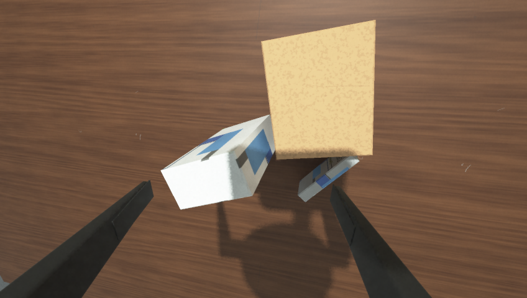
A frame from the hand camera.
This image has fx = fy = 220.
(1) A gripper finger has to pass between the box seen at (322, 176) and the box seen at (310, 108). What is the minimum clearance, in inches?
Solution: 0.3 inches.
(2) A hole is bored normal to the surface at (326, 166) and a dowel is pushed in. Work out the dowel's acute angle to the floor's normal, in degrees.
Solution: 90 degrees.
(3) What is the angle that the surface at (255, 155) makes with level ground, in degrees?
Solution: 90 degrees.
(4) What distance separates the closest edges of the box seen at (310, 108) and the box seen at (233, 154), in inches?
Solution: 0.3 inches.
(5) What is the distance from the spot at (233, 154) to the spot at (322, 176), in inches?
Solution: 3.5 inches.
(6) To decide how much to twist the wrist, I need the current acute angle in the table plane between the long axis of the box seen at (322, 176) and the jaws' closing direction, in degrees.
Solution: 50 degrees.
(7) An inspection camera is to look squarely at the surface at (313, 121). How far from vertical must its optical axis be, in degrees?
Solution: 0 degrees.
